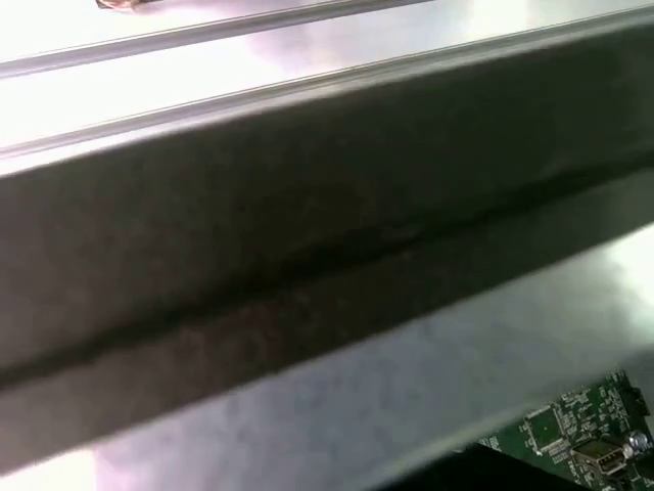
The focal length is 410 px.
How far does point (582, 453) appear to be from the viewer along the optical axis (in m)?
0.175

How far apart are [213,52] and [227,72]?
0.041ft

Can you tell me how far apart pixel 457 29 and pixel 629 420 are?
216 mm

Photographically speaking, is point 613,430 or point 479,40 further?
point 479,40

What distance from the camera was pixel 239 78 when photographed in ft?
0.648

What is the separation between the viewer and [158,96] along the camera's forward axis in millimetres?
190

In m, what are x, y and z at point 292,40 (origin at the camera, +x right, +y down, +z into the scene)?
(-0.017, -0.107, 0.207)

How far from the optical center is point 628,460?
18.3cm

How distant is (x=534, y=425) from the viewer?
0.178 m

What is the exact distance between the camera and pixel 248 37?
8.01 inches

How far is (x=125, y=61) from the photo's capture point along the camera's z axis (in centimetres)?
19.0

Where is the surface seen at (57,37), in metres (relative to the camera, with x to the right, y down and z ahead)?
(-0.124, -0.098, 0.186)

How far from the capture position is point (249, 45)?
20.3cm

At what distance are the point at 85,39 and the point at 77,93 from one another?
0.028 m

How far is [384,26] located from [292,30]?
0.165 ft

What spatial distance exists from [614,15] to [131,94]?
0.930 ft

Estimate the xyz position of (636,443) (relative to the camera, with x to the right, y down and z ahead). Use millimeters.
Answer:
(143, 89, 185)

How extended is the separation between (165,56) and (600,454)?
0.266 m

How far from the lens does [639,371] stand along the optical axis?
20.6 centimetres

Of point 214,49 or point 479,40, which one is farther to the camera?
point 479,40

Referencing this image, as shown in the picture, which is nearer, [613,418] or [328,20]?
[613,418]
